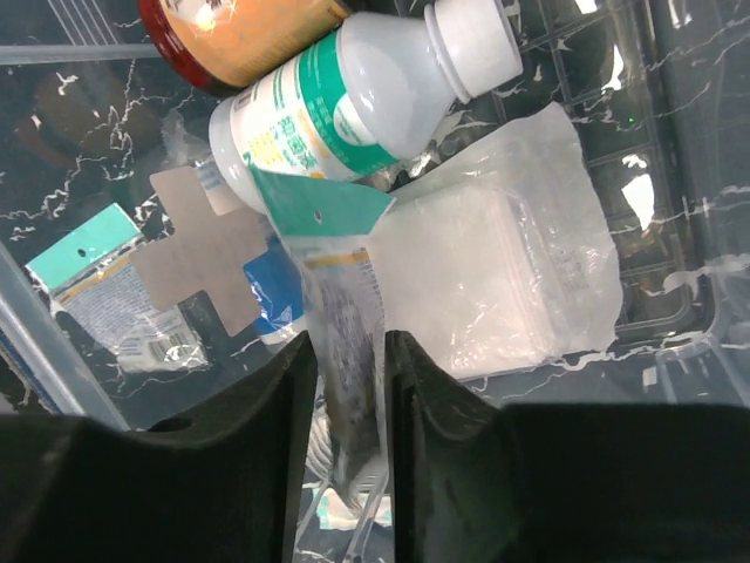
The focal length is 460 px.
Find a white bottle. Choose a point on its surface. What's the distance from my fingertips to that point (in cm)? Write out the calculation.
Where the fingertips would meet: pixel (350, 337), depth ≈ 14.9 cm
White bottle: pixel (358, 104), depth ≈ 13.3 cm
Forward = object depth - fingertip depth = 13.3 - 14.9 = -1.6 cm
Right of the fingertips ≈ 0.3 cm
Down from the fingertips ≈ -6.9 cm
Total distance = √(forward² + right² + down²) = √((-1.6)² + 0.3² + (-6.9)²) = 7.1 cm
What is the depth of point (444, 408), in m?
0.081
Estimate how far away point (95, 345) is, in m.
0.307
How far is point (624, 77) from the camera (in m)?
0.147
